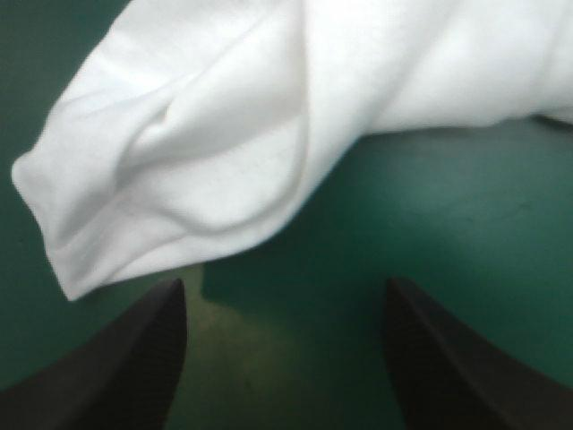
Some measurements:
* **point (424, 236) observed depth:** 5.0 inches
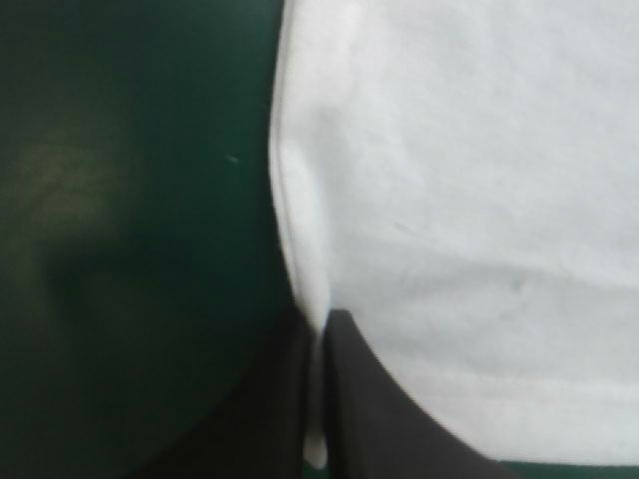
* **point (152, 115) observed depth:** 3.8 inches
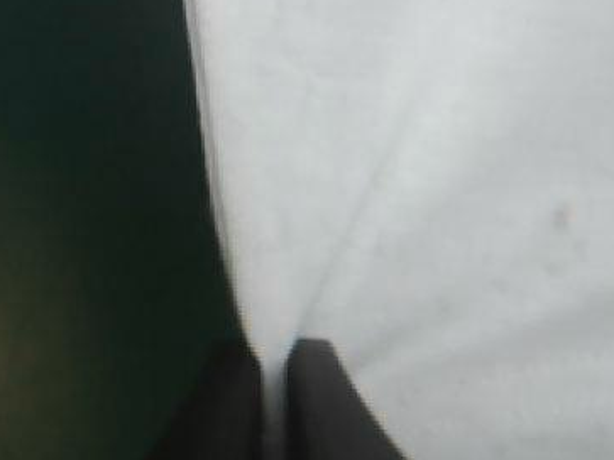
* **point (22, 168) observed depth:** 9.3 inches
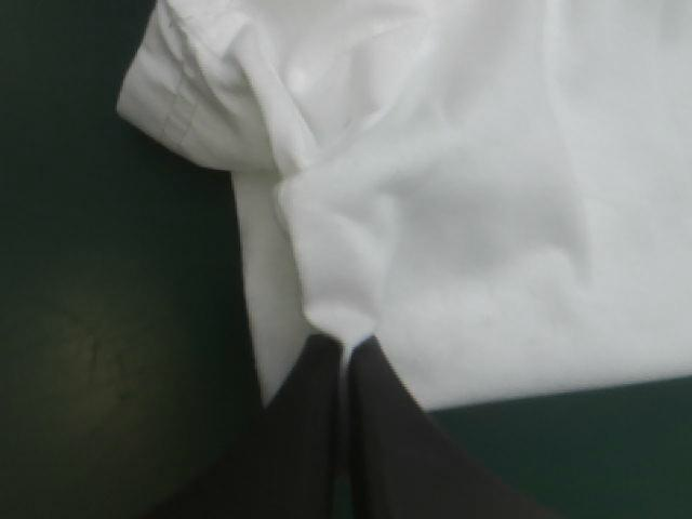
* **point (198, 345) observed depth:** 6.6 inches
